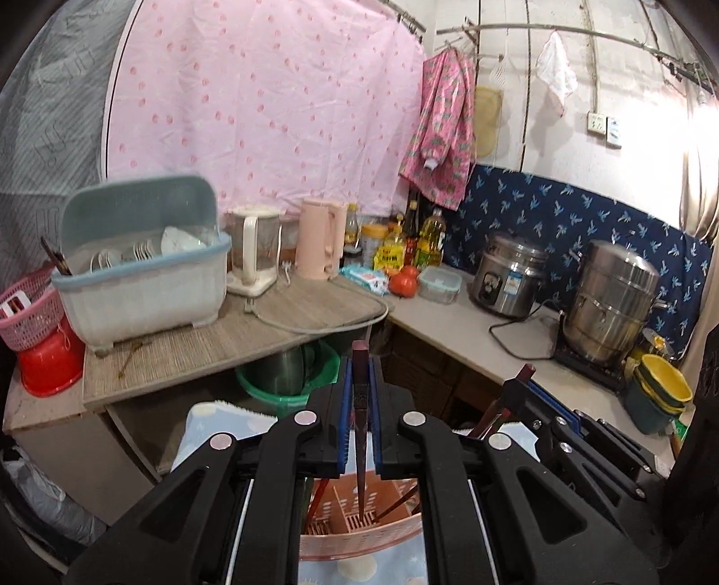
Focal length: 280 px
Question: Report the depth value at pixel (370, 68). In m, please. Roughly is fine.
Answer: 0.81

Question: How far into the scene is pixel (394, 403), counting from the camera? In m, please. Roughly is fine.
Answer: 0.09

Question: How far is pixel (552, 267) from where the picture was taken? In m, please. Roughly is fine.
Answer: 0.93

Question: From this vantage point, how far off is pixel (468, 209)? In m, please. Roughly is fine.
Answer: 1.15

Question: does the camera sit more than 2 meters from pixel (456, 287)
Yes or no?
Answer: No

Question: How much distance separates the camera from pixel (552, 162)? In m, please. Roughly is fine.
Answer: 0.88

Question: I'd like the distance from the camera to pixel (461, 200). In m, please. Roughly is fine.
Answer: 1.14

